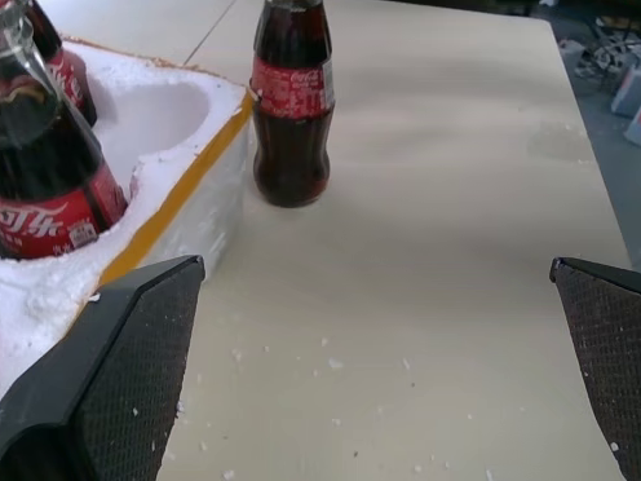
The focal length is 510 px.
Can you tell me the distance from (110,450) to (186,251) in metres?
0.203

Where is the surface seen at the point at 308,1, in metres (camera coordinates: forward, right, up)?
(0.281, -0.007, 0.133)

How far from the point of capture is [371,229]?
0.360 m

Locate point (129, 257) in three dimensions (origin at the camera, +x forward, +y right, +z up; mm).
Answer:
(200, -74, -7)

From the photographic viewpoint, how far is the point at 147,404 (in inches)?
2.94

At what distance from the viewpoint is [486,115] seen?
1.555 feet

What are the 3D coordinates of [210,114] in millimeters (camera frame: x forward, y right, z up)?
(267, -58, 66)

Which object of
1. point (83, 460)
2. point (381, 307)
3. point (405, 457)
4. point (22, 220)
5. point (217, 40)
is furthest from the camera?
point (217, 40)

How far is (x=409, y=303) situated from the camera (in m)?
0.317

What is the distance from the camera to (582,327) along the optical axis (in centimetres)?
9.2

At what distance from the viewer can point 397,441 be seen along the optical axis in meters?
0.257

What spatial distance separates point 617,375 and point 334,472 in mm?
193

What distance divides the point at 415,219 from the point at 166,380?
30.5 centimetres

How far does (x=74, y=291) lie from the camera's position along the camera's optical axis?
7.15 inches

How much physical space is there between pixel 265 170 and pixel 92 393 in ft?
0.973

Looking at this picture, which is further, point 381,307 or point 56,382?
point 381,307

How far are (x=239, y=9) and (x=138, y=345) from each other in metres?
0.616

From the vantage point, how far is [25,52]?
7.06 inches

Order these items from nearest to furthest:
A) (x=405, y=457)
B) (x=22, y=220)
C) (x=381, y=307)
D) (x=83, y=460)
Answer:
(x=83, y=460) < (x=22, y=220) < (x=405, y=457) < (x=381, y=307)

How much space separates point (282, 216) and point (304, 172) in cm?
3.9

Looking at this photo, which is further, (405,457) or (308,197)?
(308,197)

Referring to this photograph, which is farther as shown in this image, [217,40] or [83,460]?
[217,40]

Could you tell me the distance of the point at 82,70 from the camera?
29.5cm
